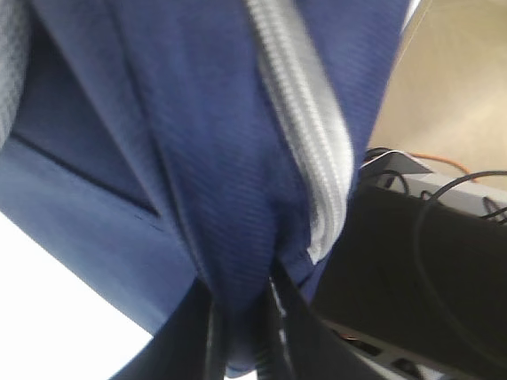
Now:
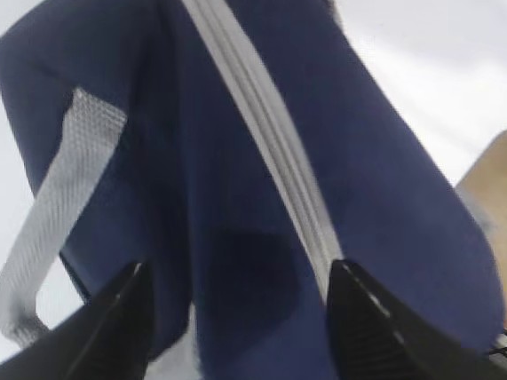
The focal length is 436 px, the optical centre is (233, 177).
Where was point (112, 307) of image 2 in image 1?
on the gripper
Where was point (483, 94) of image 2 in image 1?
out of view
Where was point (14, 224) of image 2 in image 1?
out of view
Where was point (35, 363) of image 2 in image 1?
on the gripper
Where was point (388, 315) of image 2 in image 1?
on the gripper
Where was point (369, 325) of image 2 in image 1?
on the gripper
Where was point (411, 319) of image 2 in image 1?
on the gripper
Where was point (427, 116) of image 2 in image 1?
out of view
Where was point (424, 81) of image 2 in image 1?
out of view
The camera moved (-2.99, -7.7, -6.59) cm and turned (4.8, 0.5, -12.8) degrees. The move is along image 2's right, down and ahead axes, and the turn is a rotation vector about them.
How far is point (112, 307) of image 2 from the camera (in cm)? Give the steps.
Same point in image 1: it moves with the camera, so can't triangulate
Estimated depth ≈ 8.9 cm
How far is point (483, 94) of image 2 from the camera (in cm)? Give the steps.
Same point in image 1: out of view, so can't triangulate
Estimated depth ≈ 44.5 cm
